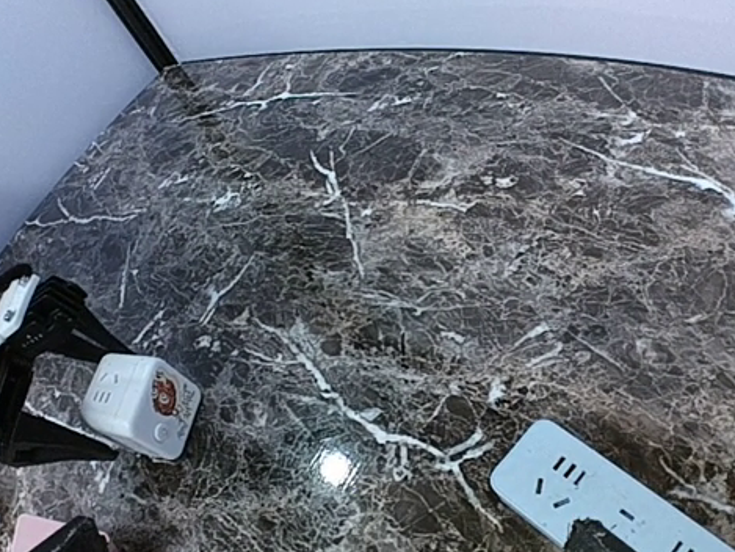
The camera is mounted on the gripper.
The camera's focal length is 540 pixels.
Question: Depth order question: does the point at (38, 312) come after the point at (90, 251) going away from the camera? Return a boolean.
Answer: false

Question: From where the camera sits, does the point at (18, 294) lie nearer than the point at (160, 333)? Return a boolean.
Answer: true

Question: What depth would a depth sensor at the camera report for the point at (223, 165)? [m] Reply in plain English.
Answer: Relative to the camera, the point at (223, 165) sits at a depth of 0.539 m.

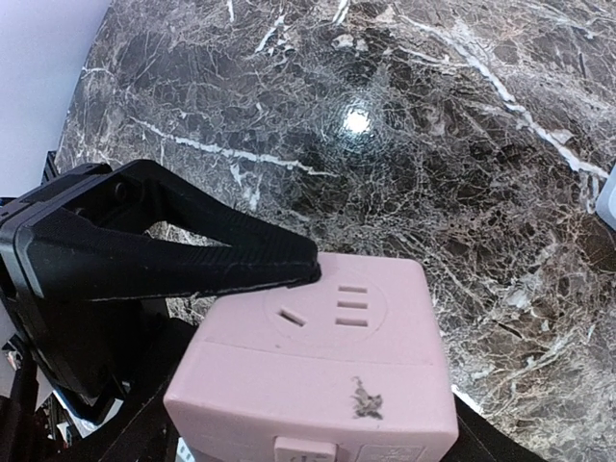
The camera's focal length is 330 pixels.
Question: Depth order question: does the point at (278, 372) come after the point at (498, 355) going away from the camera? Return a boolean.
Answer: false

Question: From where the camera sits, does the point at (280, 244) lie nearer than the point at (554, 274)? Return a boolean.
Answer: true

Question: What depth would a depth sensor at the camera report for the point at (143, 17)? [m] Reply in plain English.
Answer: Relative to the camera, the point at (143, 17) sits at a depth of 0.344 m.

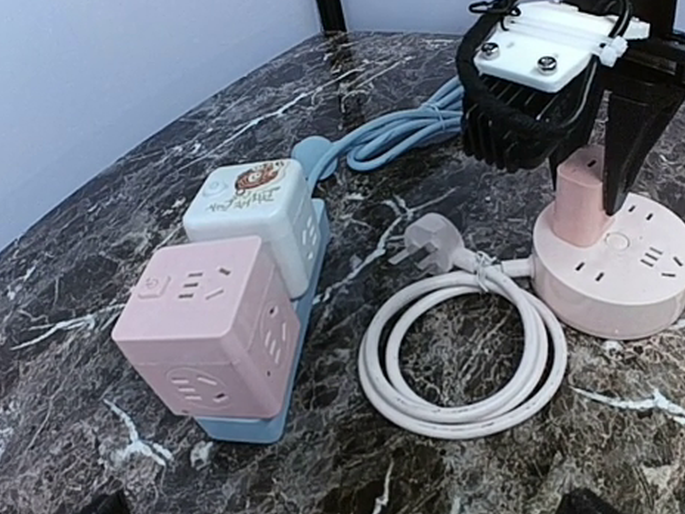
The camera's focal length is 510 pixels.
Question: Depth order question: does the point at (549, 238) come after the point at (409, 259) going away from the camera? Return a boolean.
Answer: false

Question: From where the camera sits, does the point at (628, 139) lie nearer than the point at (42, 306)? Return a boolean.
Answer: true

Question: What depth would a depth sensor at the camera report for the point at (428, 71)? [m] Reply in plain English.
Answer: Relative to the camera, the point at (428, 71) sits at a depth of 0.556 m.

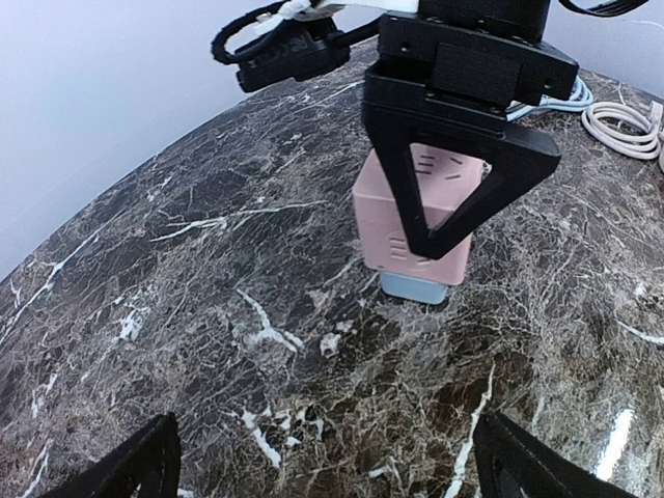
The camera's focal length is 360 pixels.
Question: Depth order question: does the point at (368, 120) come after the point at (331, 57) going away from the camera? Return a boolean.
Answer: false

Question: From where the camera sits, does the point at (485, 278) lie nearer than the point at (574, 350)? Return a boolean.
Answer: false

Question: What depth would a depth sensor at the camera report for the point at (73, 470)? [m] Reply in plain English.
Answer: Relative to the camera, the point at (73, 470) sits at a depth of 0.169 m.

